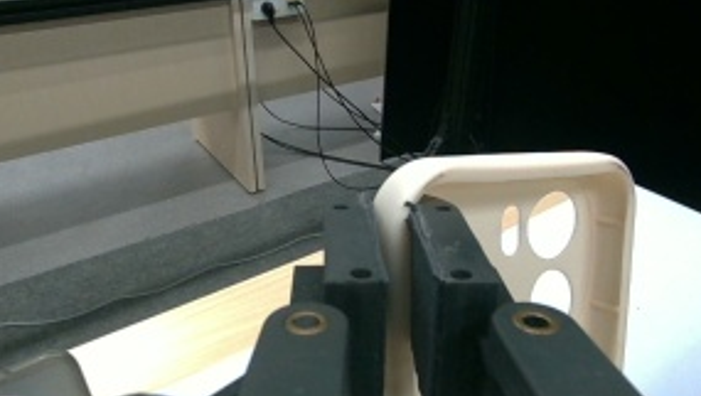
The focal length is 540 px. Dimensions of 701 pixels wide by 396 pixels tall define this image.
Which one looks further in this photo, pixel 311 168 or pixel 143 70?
pixel 311 168

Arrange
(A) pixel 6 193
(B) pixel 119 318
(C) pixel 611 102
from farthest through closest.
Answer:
(A) pixel 6 193, (B) pixel 119 318, (C) pixel 611 102

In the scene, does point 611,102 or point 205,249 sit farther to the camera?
point 205,249

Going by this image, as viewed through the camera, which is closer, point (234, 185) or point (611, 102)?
point (611, 102)

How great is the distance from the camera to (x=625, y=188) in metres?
0.17

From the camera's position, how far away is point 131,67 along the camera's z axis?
146.2 cm

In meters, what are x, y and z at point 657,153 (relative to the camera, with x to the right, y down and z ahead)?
(0.665, -0.096, 1.158)

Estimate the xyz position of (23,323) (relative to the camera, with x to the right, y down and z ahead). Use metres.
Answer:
(-0.838, 0.321, 1.345)

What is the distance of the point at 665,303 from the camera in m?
0.45

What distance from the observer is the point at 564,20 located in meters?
1.24

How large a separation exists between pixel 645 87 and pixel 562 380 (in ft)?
4.13

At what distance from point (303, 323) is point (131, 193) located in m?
1.97

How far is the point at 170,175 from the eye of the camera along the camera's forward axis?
1.99m

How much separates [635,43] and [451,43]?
0.47 meters

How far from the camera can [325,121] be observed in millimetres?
2226

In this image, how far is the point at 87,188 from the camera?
6.288 feet

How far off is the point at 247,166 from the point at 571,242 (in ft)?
5.66

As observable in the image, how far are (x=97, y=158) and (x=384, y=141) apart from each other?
1210 mm

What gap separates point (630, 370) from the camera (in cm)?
38.8

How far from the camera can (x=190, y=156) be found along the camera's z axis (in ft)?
6.95

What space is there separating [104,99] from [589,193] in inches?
59.92

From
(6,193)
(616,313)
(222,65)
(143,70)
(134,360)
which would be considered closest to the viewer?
(616,313)

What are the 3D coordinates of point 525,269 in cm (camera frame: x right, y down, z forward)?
(5.4, 2.2, 16.4)
